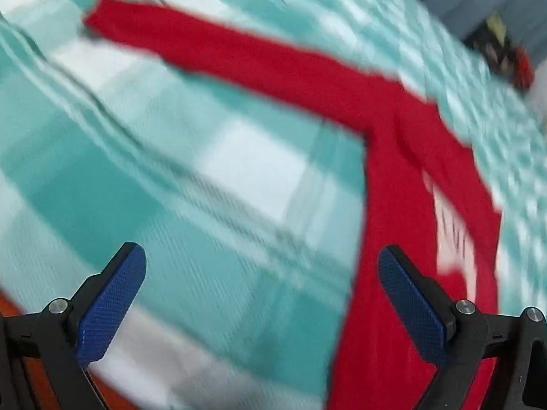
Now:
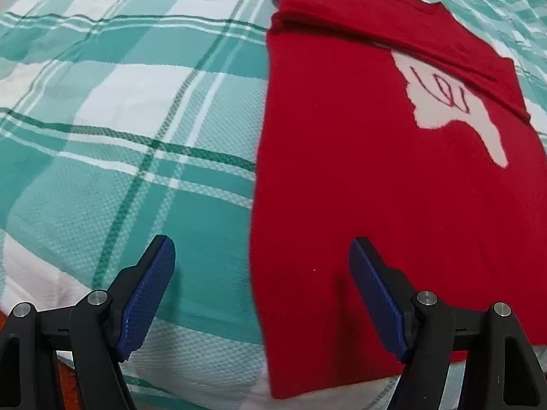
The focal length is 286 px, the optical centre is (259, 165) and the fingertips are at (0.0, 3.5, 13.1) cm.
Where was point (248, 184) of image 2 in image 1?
[346, 294]
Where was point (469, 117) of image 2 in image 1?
[463, 262]
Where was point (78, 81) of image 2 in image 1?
[189, 109]
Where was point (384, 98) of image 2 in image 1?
[425, 236]
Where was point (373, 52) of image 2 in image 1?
[424, 186]
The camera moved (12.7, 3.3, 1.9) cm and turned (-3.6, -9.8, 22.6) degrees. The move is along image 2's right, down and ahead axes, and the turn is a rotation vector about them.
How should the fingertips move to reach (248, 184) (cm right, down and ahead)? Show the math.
Match in image 1: (346, 294)
Lens distortion: too large to triangulate
Depth by eye ~ 15.8 cm
Right of the camera = (x - centre x) * depth / focal length = (248 - 259) * 15.8 / 286 = -0.6 cm
Down from the camera = (y - centre y) * depth / focal length = (184 - 165) * 15.8 / 286 = 1.0 cm
Offset = (right, down, depth) - fingertips = (-0.6, 1.0, 15.8) - (0.0, 3.5, 13.1) = (-0.6, -2.5, 2.7) cm
If I closed now, would that point be between the fingertips? no
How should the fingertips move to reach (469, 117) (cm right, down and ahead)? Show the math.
Match in image 1: (463, 262)
Lens distortion: too large to triangulate
Depth by eye ~ 20.8 cm
Right of the camera ~ 19.3 cm
Down from the camera ~ -4.4 cm
Offset = (right, down, depth) - fingertips = (19.3, -4.4, 20.8) - (0.0, 3.5, 13.1) = (19.3, -7.9, 7.7) cm
If I closed now, would that point be between the fingertips? no
